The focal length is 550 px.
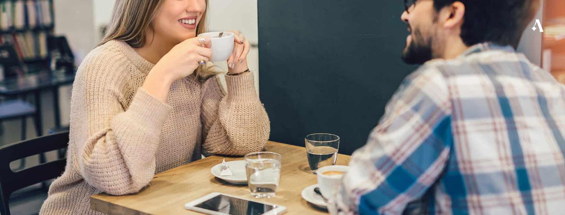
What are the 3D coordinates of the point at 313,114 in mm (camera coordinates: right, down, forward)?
(113, 25, 1959)

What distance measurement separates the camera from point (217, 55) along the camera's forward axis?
5.19ft

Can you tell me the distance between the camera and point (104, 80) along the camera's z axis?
1.47 metres

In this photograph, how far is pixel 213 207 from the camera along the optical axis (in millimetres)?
1225

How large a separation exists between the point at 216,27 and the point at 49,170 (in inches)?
34.4

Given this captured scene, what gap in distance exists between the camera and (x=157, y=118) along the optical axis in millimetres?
1380

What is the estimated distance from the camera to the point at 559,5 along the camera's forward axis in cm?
140

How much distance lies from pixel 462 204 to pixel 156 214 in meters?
0.65

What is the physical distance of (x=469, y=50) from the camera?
0.93m

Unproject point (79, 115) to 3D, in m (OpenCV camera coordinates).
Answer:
(-0.54, 0.02, 1.47)

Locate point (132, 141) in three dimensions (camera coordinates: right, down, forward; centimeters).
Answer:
(-36, 8, 133)

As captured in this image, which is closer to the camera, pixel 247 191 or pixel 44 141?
pixel 247 191

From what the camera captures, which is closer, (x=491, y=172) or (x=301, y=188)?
(x=491, y=172)

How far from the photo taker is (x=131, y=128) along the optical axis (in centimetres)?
133

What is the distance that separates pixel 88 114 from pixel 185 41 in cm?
33

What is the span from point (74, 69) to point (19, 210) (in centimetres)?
195

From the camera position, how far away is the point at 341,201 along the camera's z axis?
94 centimetres

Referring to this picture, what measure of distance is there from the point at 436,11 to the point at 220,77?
1500mm

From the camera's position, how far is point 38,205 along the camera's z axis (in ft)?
11.3

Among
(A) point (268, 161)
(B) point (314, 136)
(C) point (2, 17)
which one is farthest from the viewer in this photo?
(C) point (2, 17)

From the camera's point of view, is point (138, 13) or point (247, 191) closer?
point (247, 191)

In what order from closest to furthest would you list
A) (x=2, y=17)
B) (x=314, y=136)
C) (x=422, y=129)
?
(x=422, y=129), (x=314, y=136), (x=2, y=17)

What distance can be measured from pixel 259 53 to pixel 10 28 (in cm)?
481
